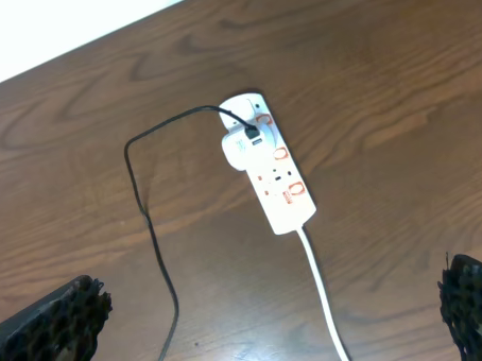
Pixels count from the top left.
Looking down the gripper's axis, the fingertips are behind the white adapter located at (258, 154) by 347 millimeters.
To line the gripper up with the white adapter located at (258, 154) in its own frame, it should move 6 millimeters to the left and 100 millimeters down.
